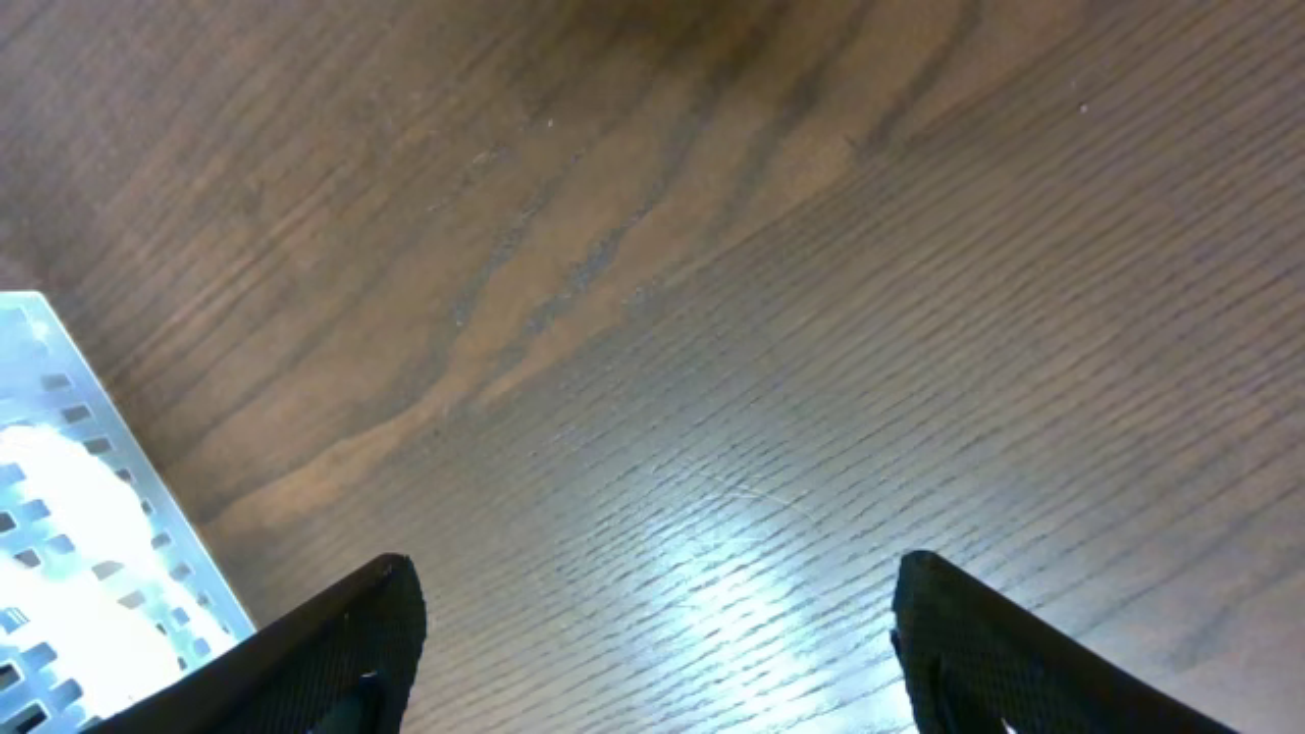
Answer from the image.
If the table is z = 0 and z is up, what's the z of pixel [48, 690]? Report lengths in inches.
approximately 2.1 inches
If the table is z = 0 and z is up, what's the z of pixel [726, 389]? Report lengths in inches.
approximately 0.0 inches
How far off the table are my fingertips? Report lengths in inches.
approximately 4.6 inches
